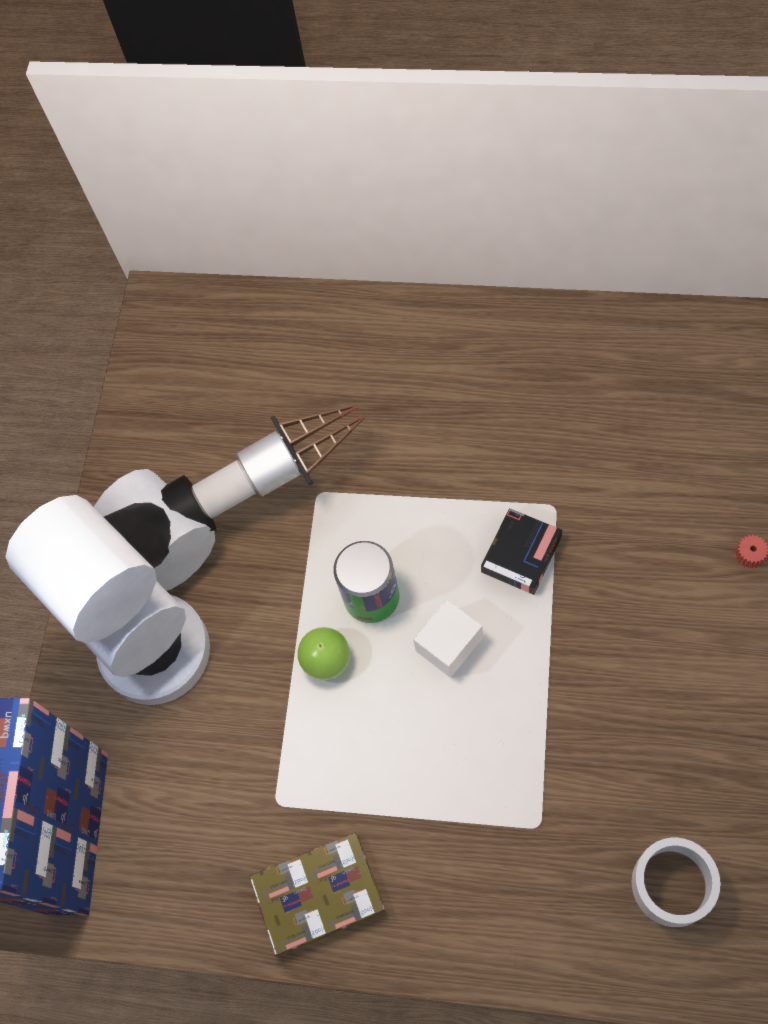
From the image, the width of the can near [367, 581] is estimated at 7 cm.
